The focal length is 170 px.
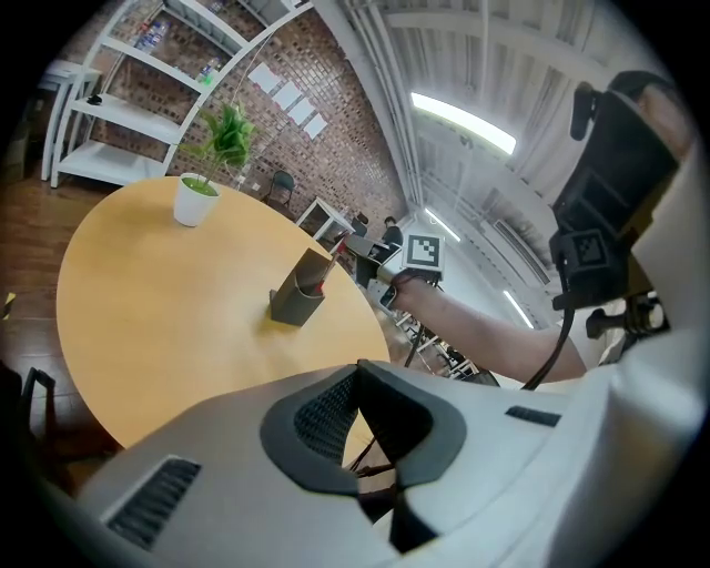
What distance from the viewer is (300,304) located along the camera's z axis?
0.347 metres

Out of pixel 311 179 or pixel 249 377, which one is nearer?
pixel 249 377

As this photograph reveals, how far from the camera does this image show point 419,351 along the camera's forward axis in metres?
3.329

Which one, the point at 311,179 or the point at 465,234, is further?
the point at 465,234

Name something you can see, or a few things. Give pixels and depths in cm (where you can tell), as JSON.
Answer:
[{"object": "dark grey pen holder", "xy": [296, 294], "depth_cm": 33.0}, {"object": "small potted plant", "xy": [199, 199]}]

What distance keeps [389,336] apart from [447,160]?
3.319 metres

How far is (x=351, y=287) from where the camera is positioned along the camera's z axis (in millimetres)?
825

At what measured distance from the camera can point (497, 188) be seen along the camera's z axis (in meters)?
1.584

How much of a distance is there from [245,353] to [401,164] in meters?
4.080

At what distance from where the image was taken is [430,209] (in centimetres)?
407.9

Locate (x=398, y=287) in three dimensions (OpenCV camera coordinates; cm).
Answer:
(6.9, 0.9, 27.0)

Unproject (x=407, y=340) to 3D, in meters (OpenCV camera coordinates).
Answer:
(1.099, 1.247, 3.419)

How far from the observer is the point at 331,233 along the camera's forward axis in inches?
143.85

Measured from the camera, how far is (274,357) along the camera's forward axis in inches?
10.87

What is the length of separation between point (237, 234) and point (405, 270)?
480 mm

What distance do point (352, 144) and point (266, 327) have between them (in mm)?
2917

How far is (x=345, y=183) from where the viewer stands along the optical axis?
277.3cm

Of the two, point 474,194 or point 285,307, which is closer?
point 285,307
